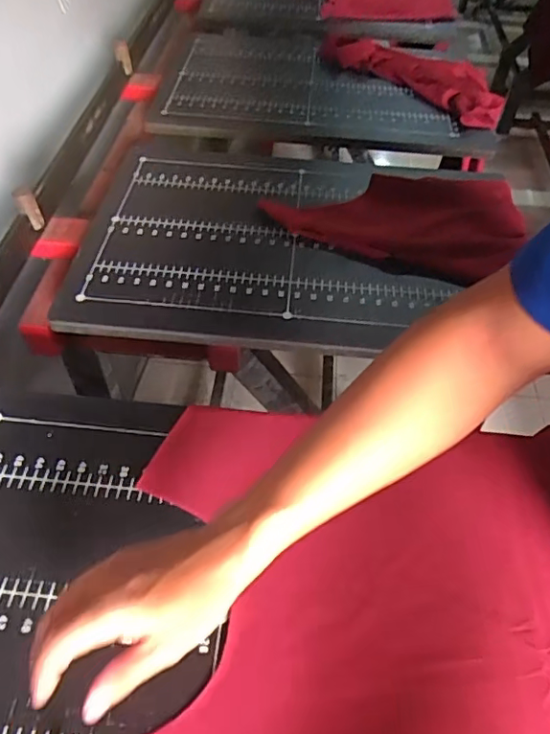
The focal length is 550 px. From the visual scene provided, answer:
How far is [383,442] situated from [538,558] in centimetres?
20.7

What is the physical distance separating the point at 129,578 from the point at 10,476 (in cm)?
21.4

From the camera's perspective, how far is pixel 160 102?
997mm

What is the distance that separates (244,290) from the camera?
692 mm

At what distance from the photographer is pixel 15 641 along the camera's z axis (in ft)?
1.397

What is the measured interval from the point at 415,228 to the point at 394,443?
1.560 feet

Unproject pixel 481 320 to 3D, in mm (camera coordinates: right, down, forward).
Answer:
(133, -30, 356)

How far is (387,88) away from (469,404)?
0.924 meters

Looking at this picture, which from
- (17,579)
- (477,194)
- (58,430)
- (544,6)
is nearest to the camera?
(17,579)

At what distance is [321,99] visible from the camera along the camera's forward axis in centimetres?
103.2

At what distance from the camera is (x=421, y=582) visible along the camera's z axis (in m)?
0.457

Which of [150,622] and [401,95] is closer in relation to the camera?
[150,622]

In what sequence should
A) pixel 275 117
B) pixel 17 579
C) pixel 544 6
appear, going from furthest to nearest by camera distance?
1. pixel 544 6
2. pixel 275 117
3. pixel 17 579

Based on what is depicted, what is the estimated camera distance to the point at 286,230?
773mm

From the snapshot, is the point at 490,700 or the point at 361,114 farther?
the point at 361,114

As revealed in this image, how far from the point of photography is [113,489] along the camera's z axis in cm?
50.8

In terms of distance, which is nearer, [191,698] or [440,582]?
[191,698]

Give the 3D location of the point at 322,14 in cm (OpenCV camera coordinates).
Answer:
(11.9, -88.3, 138.7)

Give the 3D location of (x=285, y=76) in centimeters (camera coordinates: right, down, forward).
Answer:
(2.0, -57.1, 108.7)

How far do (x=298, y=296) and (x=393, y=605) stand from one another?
0.378 m

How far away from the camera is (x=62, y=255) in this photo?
775mm

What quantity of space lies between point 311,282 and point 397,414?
14.34 inches

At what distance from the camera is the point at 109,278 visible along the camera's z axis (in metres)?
0.695
